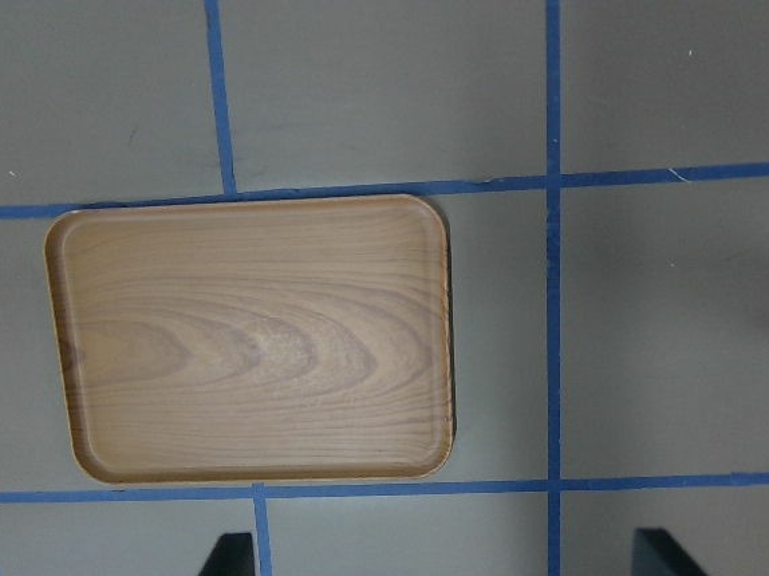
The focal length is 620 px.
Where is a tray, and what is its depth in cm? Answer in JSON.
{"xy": [245, 340], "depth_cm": 49.3}
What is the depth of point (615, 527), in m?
0.509
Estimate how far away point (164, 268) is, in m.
0.485
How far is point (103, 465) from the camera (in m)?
0.519
